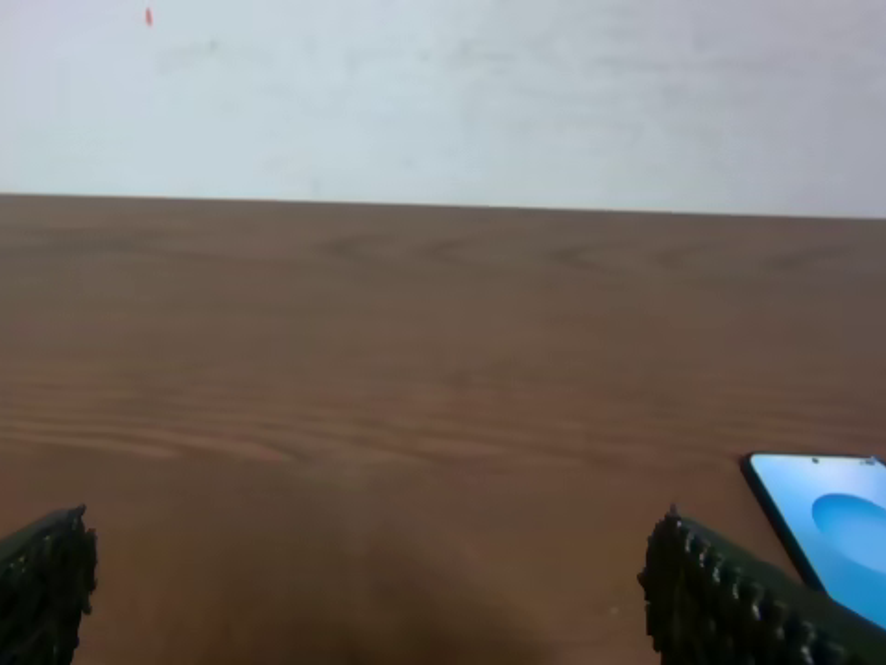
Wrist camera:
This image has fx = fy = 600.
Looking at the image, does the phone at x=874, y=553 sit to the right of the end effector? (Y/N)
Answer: Y
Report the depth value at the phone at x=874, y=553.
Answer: 27.6 cm
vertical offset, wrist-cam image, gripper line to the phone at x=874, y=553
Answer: Down by 14.1 cm
